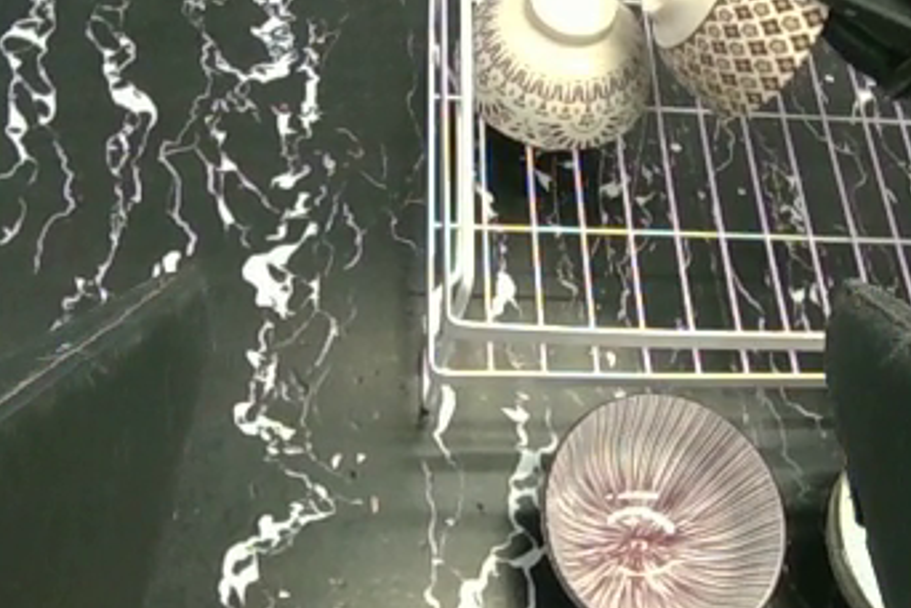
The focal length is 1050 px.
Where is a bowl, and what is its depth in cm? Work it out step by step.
Position in the image: (661, 494)
Opposite edges: (544, 522), (784, 522)
Apparent size = 784 - 544 = 240 px
Actual size ~ 10.9 cm
Depth = focal length * actual size / apparent size = 1050 * 10.9 / 240 = 47.7 cm
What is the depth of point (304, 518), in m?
0.49
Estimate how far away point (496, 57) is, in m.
0.56
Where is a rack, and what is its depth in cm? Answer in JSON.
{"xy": [680, 252], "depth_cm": 60.9}
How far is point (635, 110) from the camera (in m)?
0.58
